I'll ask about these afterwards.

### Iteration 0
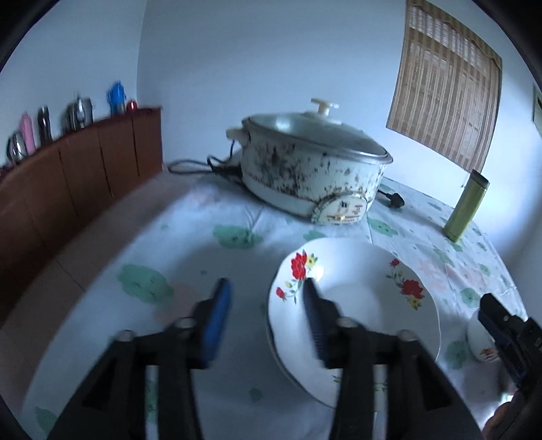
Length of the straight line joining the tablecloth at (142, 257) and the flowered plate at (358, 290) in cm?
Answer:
24.9 cm.
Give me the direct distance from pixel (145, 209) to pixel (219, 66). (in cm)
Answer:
141.7 cm.
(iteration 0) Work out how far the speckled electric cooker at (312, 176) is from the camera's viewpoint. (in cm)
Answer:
26.6 cm.

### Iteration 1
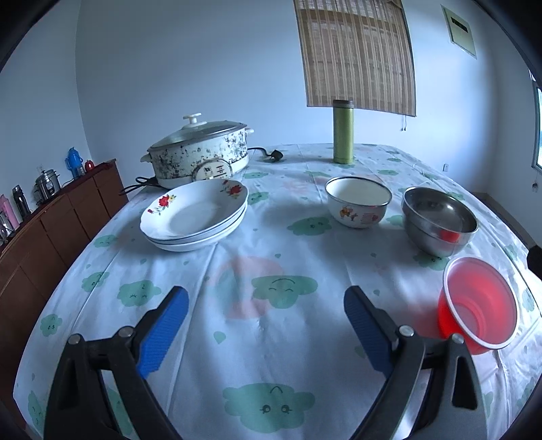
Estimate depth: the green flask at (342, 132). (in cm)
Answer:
49.3 cm.
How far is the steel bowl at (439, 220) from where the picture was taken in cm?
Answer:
23.0 cm.

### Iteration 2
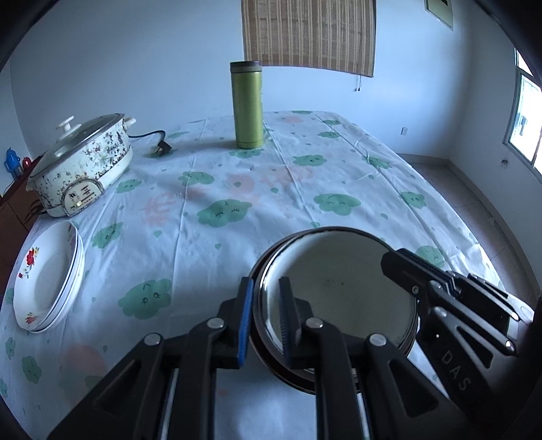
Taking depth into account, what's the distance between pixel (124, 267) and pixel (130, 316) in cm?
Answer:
6.8 cm.

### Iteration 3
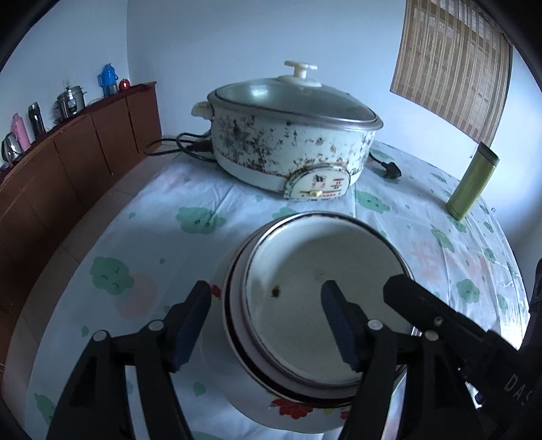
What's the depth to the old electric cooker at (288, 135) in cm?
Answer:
21.2 cm.
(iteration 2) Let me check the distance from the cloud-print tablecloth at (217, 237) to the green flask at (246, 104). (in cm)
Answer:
26.7 cm.
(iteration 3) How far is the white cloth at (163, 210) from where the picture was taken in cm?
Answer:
25.4 cm.
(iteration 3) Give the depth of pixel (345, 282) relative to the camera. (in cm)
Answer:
14.5 cm.
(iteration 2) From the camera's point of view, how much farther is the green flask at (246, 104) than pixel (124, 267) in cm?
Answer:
12.9 cm.
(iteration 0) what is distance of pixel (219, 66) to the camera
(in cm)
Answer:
134.9 cm.
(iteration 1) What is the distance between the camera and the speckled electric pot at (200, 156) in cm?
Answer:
42.8 cm.
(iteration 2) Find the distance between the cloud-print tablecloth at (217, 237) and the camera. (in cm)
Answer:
24.2 cm.
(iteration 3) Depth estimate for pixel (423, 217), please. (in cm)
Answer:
29.4 cm.
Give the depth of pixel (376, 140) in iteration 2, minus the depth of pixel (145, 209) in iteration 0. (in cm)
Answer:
-110.5 cm.
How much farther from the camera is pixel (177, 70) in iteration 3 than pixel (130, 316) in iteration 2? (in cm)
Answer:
120.7 cm.
